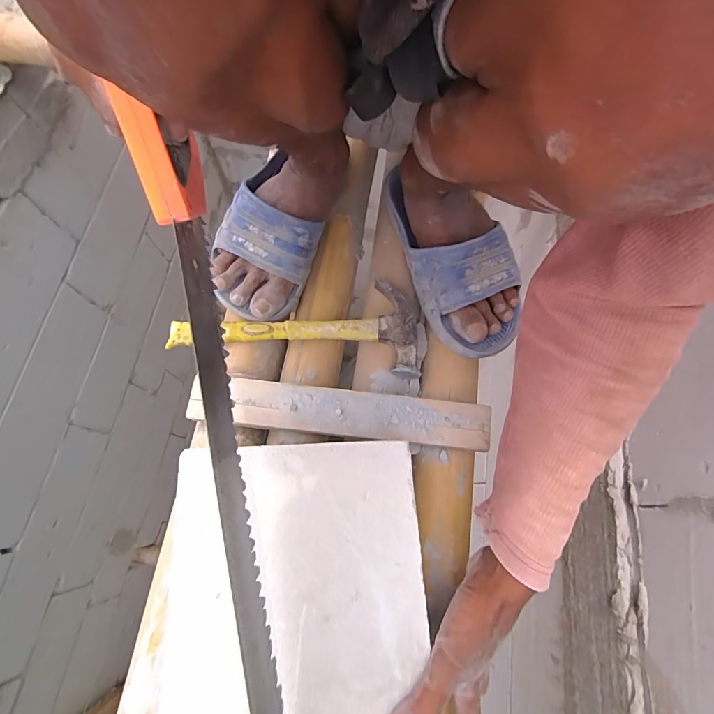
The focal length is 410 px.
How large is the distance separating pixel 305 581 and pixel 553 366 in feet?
0.828

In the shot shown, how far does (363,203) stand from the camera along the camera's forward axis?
21.53 inches

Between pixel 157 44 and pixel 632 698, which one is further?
pixel 632 698

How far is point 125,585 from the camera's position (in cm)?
151.5

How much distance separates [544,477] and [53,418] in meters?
1.113

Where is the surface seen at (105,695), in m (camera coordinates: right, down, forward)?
(-0.840, 1.129, 1.427)

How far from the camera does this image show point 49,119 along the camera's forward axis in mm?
835

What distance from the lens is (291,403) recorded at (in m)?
0.420

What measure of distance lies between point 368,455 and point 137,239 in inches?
43.65

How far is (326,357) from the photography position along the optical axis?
0.472 m

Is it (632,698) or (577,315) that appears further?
(632,698)

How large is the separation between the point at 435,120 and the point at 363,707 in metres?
0.395

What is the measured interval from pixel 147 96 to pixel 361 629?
1.169ft

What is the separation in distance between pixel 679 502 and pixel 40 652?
57.76 inches

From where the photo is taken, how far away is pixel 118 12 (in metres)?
0.112

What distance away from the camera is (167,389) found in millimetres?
1509

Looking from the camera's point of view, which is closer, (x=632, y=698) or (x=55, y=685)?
(x=632, y=698)

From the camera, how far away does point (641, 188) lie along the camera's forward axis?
0.123 meters

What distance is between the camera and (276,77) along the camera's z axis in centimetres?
17.6

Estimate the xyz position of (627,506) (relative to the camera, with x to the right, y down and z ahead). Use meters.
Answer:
(0.341, 0.187, 0.511)

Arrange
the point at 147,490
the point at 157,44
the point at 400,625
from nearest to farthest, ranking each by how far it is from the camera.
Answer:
the point at 157,44 < the point at 400,625 < the point at 147,490

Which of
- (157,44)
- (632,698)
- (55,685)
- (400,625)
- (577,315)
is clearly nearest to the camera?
(157,44)

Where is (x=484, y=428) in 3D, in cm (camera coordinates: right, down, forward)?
(12.9, 7.2, 40.9)
